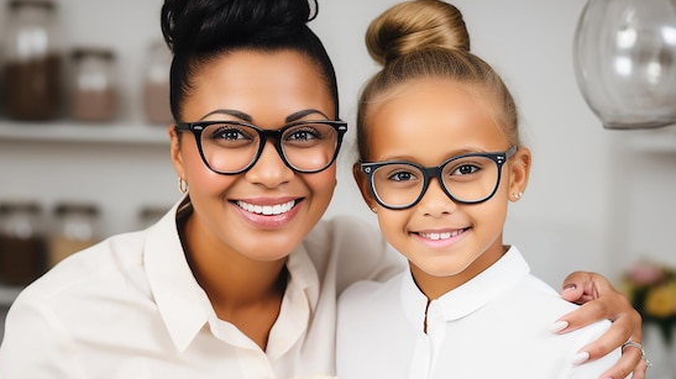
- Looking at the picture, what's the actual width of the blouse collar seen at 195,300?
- 0.14 metres.
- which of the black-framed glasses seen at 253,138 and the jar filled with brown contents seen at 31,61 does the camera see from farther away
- The jar filled with brown contents.
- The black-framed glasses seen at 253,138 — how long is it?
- 0.15 metres.
